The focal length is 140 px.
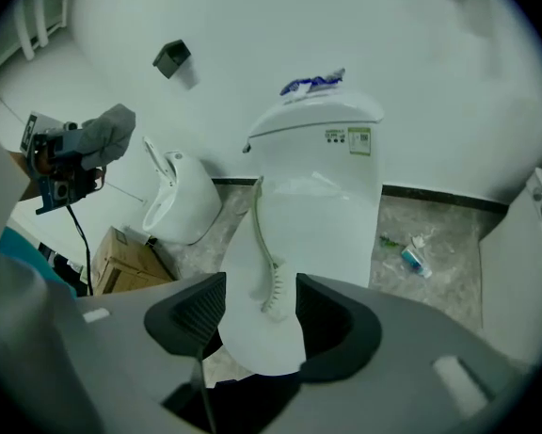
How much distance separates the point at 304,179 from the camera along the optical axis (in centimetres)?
44.1

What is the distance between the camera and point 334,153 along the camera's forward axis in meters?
0.34

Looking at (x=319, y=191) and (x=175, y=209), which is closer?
(x=319, y=191)

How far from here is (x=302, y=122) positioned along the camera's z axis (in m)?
0.31

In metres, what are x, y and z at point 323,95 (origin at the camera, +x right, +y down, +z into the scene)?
(0.125, -0.274, 0.252)

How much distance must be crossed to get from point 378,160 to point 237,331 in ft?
1.64

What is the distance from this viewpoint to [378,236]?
25.30 inches

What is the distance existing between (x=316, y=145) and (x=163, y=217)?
97.7cm

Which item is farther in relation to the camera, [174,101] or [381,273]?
[174,101]

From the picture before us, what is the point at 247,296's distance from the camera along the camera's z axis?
306mm

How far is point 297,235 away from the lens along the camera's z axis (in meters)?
0.37

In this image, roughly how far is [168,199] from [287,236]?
1.14 m

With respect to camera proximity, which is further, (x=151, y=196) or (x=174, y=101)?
(x=151, y=196)

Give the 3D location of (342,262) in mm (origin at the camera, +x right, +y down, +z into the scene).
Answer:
(168, 107, 312)

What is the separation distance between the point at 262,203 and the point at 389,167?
0.68m

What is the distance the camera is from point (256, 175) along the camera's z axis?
42.54 inches

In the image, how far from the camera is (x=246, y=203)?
3.766ft

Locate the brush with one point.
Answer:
[264,254]
